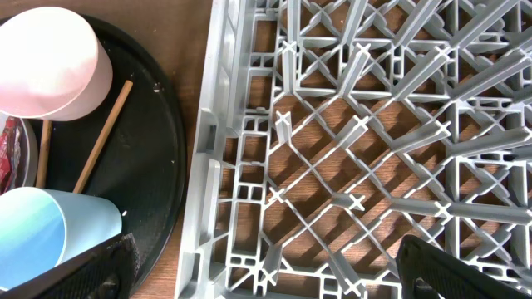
(1) How far in the gripper's pointing direction does the wooden stick at <119, 104> lie beyond the fingertips in mm? A rough figure will do. Write numbers in words.
Solution: Two hundred twenty millimetres
(2) Estimate the left/right move needed to align the gripper with the wooden stick at <119, 104>. In mm, please. A rough figure will do. Write numbers in words.
Solution: One hundred sixty-three millimetres to the left
